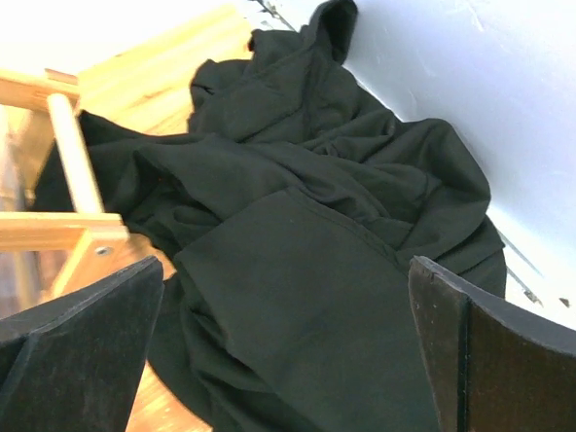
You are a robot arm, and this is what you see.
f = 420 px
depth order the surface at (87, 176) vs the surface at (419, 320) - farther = surface at (87, 176)
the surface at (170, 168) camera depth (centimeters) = 33.9
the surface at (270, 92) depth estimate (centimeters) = 36.3
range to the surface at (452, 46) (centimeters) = 34.1
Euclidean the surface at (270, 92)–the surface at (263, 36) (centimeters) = 9.1
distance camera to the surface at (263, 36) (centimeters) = 41.7
